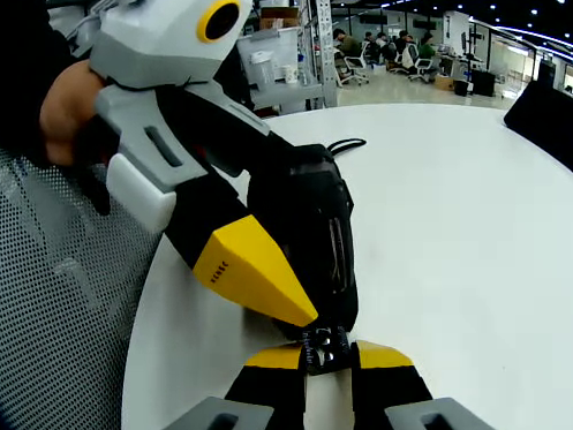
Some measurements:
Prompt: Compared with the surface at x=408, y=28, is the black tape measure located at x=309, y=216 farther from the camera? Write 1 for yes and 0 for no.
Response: 0

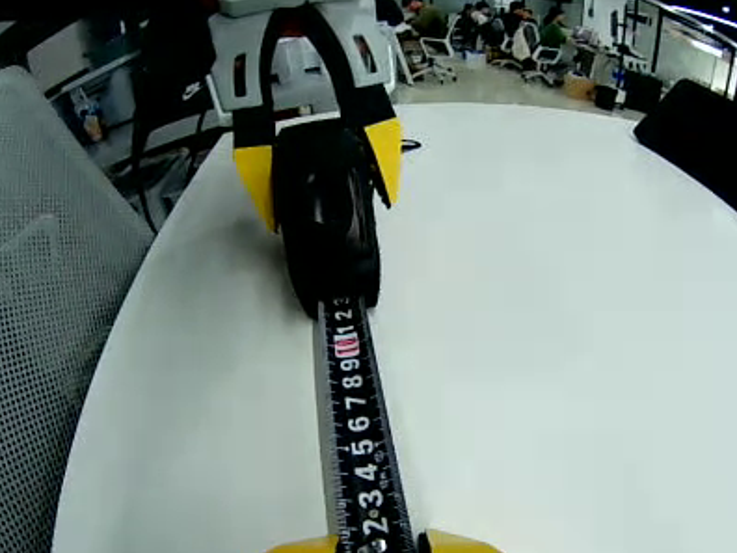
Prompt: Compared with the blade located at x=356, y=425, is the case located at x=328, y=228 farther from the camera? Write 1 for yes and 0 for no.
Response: 1

